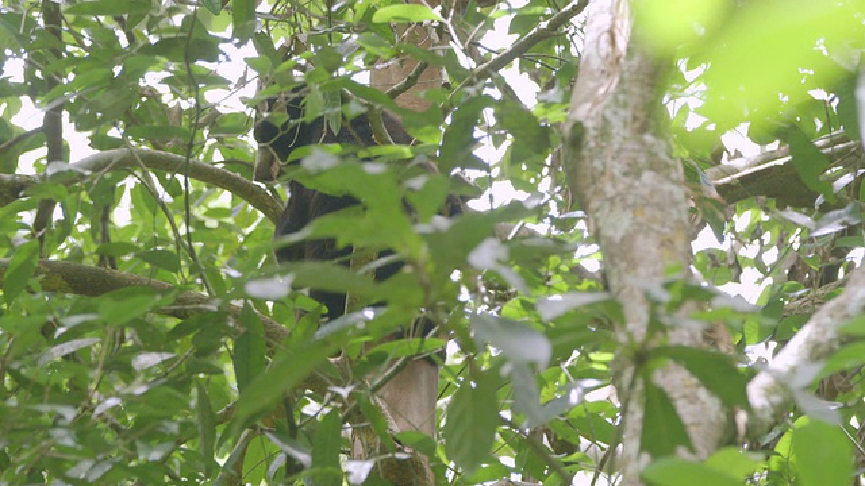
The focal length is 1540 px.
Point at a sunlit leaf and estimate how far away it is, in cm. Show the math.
Pixel: (472, 423)
Opposite edges: (466, 473), (481, 374)
Size in pixels = √((481 - 466)² + (473 - 374)²) = 100 px
Physical size ≈ 14.2 cm
Distance = focal length · physical size / size in pixels = 1540 · 14.2 / 100 = 218.7 cm
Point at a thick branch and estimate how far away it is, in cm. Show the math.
Pixel: (780, 173)
Opposite edges: (715, 188), (861, 153)
Size in pixels = √((861 - 715)² + (188 - 153)²) = 150 px
Physical size ≈ 38.6 cm
Distance = focal length · physical size / size in pixels = 1540 · 38.6 / 150 = 396.3 cm
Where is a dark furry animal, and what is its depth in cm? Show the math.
Pixel: (314, 199)
Opposite edges: (300, 88), (341, 315)
Size in pixels = √((341 - 300)² + (315 - 88)²) = 231 px
Physical size ≈ 59.6 cm
Distance = focal length · physical size / size in pixels = 1540 · 59.6 / 231 = 397.3 cm
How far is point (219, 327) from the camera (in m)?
2.65
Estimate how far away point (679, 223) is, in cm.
221.0
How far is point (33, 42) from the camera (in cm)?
338.3
